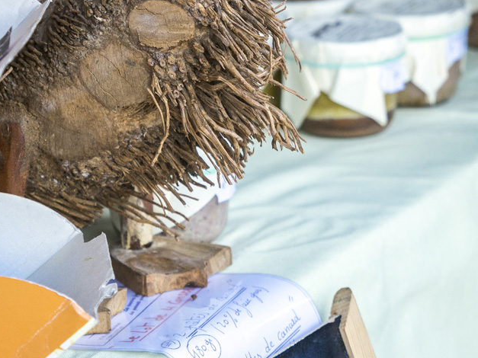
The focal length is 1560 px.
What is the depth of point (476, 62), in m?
1.266
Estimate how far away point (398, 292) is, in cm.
101.6
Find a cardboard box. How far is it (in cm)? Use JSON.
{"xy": [33, 286], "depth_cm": 81.2}
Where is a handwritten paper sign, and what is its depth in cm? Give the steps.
Position in the image: (213, 327)
Endpoints: (75, 344), (318, 313)
Span in pixels = √((318 − 75)² + (344 − 313)²) = 245 px
Real span ≈ 14.4 cm
Depth = focal length × real span ÷ span in pixels = 1560 × 14.4 ÷ 245 = 91.7 cm
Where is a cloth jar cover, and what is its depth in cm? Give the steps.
Position in the image: (344, 64)
Endpoints: (286, 79), (405, 52)
Span in pixels = √((405 − 286)² + (79 − 52)²) = 122 px
Real span ≈ 8.7 cm
Depth = focal length × real span ÷ span in pixels = 1560 × 8.7 ÷ 122 = 111.2 cm
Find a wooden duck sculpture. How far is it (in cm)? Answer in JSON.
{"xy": [164, 0], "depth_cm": 85.5}
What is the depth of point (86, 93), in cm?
88.0
